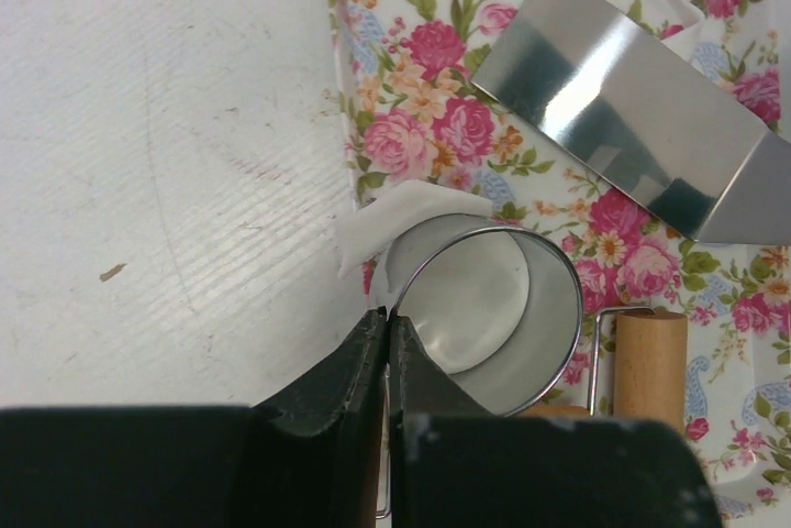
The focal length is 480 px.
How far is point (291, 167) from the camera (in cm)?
21.8
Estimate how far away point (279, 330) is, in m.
0.222
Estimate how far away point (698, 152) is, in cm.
23.6
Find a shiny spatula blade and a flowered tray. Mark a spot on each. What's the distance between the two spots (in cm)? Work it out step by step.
Shiny spatula blade: pixel (590, 79), depth ≈ 22.8 cm
Flowered tray: pixel (429, 132), depth ≈ 22.2 cm
Gap across the image ≈ 8.3 cm
Depth gap = 22.8 - 22.2 = 0.6 cm
Total distance = sqrt(gap across the image^2 + depth gap^2) = sqrt(8.3^2 + 0.6^2) = 8.3 cm
